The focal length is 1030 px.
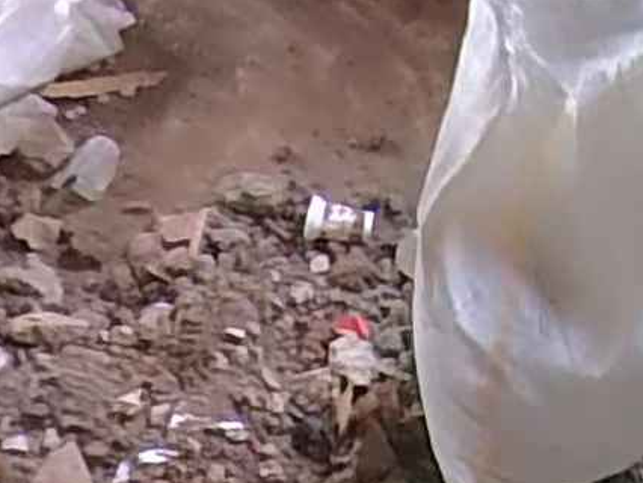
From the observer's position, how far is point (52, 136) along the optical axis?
1355 millimetres

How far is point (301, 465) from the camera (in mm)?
1109

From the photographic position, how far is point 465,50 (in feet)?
2.522

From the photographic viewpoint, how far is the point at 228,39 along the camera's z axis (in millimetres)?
1391

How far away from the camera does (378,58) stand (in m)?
1.347

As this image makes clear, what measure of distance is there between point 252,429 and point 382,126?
0.458 meters

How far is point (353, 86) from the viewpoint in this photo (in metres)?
1.350

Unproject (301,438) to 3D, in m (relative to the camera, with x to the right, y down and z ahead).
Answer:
(-0.022, 0.212, 1.119)

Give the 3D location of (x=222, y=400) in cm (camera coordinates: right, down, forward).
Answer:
(-10.8, 17.4, 113.5)

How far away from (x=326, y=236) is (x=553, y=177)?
0.417 m

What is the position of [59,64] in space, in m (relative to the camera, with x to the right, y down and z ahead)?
(-0.346, -0.234, 1.353)

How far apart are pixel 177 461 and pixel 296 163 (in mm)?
401

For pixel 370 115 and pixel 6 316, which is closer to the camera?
pixel 6 316

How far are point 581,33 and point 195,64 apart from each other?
26.28 inches

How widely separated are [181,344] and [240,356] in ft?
0.224

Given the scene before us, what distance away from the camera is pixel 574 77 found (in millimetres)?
803

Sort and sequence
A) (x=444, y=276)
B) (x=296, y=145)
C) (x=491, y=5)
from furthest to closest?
(x=296, y=145) → (x=444, y=276) → (x=491, y=5)

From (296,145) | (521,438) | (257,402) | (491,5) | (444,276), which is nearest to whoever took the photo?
(491,5)

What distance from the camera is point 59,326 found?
1179 mm

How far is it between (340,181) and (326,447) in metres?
0.326

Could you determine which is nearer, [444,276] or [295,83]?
[444,276]

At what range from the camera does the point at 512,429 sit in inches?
36.88
